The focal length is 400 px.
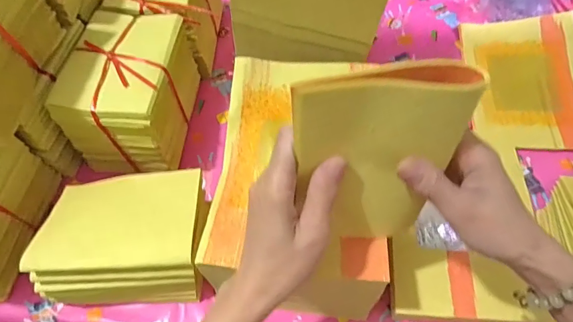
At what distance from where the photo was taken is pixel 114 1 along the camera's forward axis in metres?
0.532

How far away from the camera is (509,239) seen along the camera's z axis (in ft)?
0.894

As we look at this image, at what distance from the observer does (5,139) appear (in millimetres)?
416

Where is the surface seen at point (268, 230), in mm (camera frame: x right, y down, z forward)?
(-12, 47, 267)

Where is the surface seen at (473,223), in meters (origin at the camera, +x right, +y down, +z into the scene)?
(0.129, 0.043, 0.274)

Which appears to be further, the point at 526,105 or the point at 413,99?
the point at 526,105

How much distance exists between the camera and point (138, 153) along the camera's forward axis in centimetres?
49.7

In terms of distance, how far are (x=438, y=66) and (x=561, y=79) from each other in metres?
0.468

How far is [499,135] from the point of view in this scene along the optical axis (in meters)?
0.553

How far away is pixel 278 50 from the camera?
46.9cm

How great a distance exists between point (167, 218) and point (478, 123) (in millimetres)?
439

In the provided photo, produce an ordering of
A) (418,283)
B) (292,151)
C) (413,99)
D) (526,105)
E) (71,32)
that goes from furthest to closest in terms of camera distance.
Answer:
(526,105), (71,32), (418,283), (292,151), (413,99)

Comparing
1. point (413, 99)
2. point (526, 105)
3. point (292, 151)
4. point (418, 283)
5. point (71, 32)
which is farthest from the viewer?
point (526, 105)

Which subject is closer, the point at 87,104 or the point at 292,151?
the point at 292,151

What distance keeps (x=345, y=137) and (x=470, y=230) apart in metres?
0.111

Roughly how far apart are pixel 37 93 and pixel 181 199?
20.6 cm

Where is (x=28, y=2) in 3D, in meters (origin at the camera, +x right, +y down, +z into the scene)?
(-0.269, -0.166, 0.414)

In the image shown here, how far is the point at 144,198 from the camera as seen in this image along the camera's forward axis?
42.1cm

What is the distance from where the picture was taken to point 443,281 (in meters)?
0.420

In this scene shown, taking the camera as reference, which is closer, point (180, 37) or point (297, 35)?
point (297, 35)

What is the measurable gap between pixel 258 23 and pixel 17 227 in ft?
1.209

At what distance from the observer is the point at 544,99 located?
1.880ft

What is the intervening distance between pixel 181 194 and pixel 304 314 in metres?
0.193
